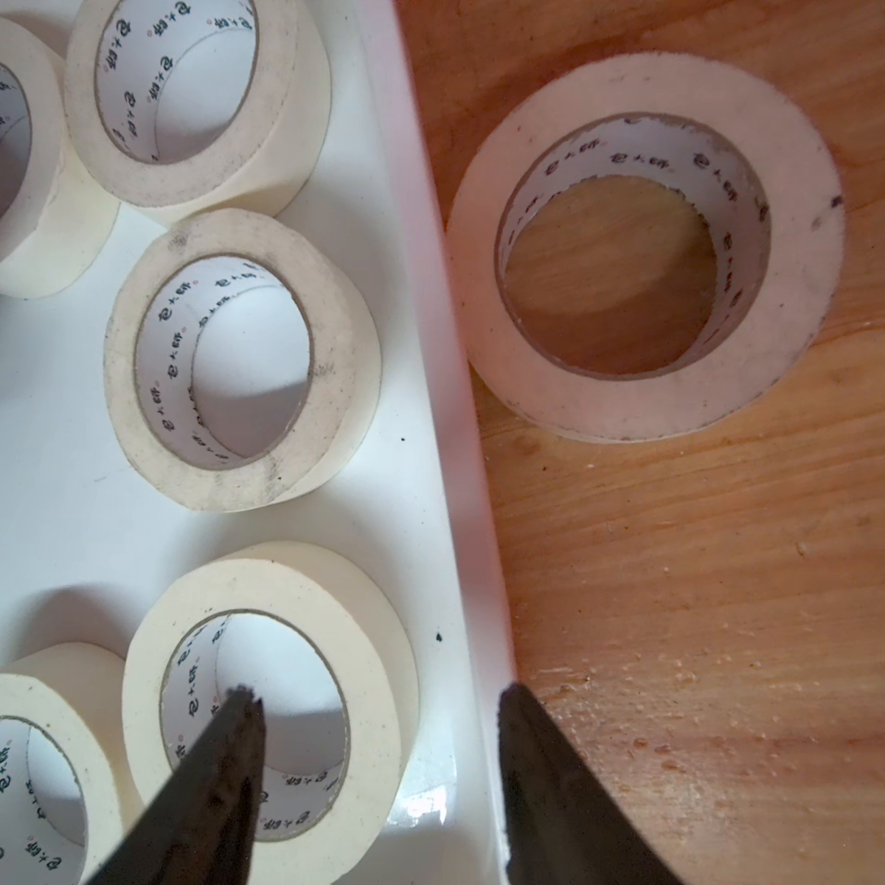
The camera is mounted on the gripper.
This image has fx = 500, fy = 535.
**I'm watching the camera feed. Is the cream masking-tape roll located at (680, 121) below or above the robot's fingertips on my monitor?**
Above.

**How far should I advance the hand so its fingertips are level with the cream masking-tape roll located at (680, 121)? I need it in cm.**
12.0 centimetres.

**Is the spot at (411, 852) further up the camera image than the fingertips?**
No.

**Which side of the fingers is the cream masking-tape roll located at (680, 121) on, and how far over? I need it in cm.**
Right by 9.4 centimetres.

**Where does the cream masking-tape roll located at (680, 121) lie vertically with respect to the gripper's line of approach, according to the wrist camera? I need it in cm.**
Up by 10.0 centimetres.

